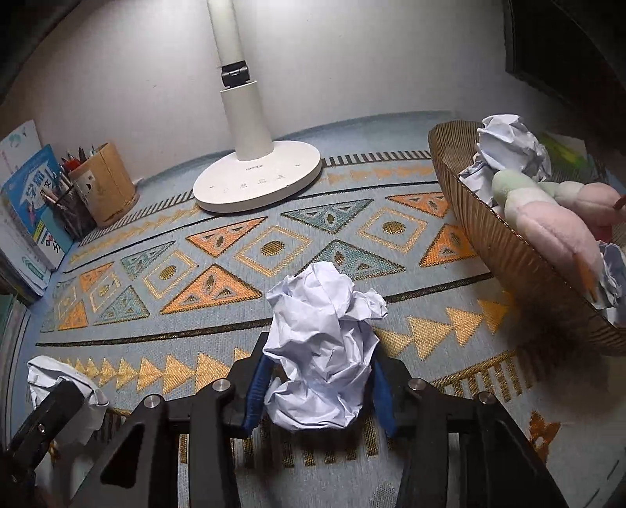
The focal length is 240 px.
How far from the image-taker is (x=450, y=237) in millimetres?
177

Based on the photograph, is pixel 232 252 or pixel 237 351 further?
pixel 232 252

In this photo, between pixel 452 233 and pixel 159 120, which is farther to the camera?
pixel 159 120

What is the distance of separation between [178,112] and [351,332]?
38.9 cm

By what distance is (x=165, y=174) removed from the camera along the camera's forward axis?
0.32 metres

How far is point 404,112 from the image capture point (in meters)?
0.31

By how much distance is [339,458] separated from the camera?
0.311 ft

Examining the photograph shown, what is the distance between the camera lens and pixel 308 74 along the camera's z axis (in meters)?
0.26

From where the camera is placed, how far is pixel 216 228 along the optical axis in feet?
0.71

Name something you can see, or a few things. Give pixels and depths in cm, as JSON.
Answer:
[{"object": "white paper ball", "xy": [321, 351], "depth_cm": 8.4}]

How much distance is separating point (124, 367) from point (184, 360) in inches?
2.46

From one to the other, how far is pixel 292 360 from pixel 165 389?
10.5 cm

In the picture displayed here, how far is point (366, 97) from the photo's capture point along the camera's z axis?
11.46 inches

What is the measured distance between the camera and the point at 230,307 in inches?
6.25

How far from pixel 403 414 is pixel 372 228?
0.15 meters

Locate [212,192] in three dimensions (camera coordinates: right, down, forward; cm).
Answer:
(-11.3, -9.3, 23.5)

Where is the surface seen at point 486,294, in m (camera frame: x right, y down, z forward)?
(0.121, 0.013, 0.140)

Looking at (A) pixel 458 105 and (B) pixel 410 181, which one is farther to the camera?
(A) pixel 458 105
